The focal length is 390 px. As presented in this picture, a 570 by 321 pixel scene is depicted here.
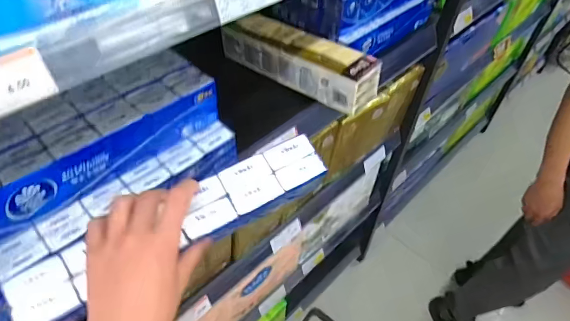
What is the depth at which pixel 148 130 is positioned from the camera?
0.485 m

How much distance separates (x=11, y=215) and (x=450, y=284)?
61.71 inches

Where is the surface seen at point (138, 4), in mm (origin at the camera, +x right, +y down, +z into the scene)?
(-132, -141, 350)

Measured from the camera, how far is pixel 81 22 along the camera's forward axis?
1.059ft

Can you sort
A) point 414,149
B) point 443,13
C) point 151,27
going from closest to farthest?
point 151,27
point 443,13
point 414,149

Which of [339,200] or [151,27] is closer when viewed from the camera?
[151,27]

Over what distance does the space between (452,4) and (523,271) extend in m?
0.781

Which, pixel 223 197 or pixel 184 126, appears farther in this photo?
pixel 184 126

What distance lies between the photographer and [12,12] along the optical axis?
28.8 cm

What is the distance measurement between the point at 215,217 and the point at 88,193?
0.199m

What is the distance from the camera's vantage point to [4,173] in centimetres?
40.4

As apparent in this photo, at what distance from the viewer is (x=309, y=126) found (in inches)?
28.30

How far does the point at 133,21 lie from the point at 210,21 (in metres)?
0.079

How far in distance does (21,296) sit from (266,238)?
55.8 centimetres

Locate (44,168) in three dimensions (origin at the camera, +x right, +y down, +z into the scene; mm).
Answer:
(-257, 9, 415)

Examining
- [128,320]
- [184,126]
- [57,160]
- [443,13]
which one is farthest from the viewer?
[443,13]

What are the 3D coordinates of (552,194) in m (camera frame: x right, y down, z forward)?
(0.648, 0.083, 0.944)

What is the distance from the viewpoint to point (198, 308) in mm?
776

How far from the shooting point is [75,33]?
32.2 centimetres

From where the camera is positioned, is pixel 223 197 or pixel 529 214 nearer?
pixel 223 197

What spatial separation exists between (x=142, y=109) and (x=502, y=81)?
1804 mm

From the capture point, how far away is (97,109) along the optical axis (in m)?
0.473

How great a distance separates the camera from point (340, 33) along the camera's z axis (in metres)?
0.727
